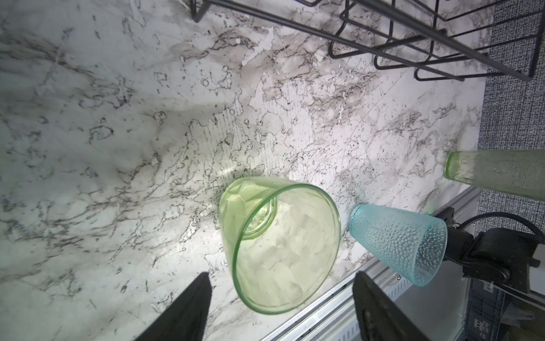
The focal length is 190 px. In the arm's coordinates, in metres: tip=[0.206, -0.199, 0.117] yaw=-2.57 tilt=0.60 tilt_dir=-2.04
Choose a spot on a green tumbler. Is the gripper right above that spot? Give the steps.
Green tumbler: at (279, 216)
Going straight down, the gripper lands at: (223, 214)
Gap right in the picture ≈ 0.064 m
Gap up in the picture ≈ -0.016 m
Picture right, in the arm's axes = (cos(yaw), sin(yaw)) = (cos(-2.57), sin(-2.57)) = (-0.841, -0.541)
Picture up, in the arm's axes = (-sin(yaw), cos(yaw)) = (0.541, -0.841)
Move = gap right * picture right + gap up * picture up = 0.064 * (-0.841, -0.541) + (-0.016) * (0.541, -0.841) = (-0.062, -0.021) m
Target = tip + move = (0.206, -0.199) + (-0.062, -0.021) = (0.144, -0.220) m
Length of the move = sqrt((-0.062)^2 + (-0.021)^2) = 0.065 m
Lined up (within 0.02 m)? 0.065 >= 0.02, so no
